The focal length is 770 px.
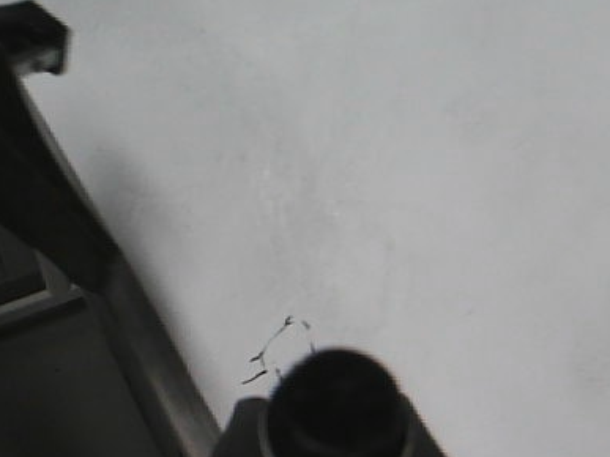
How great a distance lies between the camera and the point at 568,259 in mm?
264

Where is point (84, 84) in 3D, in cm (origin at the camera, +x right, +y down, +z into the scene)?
(-12.5, -8.2, 44.5)

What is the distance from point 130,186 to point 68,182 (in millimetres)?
184

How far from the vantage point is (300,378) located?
0.079m

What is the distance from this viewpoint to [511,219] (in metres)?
0.279

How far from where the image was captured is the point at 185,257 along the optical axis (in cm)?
36.4

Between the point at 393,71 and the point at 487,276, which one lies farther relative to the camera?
the point at 393,71

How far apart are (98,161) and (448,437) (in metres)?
0.244

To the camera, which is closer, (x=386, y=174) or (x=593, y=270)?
(x=593, y=270)

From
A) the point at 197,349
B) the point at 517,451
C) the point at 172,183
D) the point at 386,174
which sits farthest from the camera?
the point at 172,183

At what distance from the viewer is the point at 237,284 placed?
342 mm

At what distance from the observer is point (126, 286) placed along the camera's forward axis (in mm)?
375

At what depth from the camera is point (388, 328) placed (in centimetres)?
29.4

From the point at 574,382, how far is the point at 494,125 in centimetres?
10.1

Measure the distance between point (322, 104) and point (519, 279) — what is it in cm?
12.4

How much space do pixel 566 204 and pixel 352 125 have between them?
10.1 cm

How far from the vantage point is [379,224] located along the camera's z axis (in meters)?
0.310

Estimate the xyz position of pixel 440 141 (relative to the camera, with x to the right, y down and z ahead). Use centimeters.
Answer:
(5.4, -3.5, 30.5)

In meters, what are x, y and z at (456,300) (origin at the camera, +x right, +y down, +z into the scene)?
(0.056, 0.026, 0.281)

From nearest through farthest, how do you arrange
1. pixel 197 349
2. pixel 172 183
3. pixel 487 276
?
pixel 487 276 < pixel 197 349 < pixel 172 183

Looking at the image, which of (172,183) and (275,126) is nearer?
(275,126)

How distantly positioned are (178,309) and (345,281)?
3.52 inches

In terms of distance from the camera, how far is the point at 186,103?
39.4 centimetres
